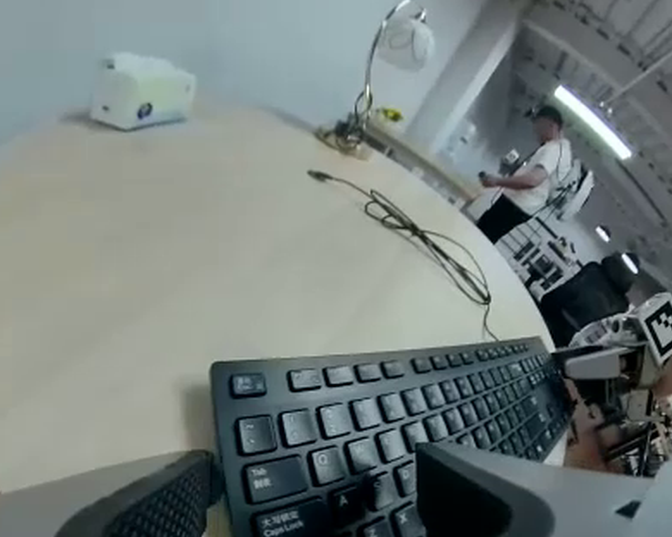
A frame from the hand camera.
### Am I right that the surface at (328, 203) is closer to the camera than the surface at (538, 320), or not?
yes

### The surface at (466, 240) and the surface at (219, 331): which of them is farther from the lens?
surface at (466, 240)

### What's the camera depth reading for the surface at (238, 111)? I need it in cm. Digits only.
53.0

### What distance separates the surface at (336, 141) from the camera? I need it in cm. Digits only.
59.1

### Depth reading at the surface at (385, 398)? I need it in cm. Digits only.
12.5

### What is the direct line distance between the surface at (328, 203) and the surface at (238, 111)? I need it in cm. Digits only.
38.6

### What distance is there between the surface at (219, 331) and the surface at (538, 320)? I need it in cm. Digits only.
60.3

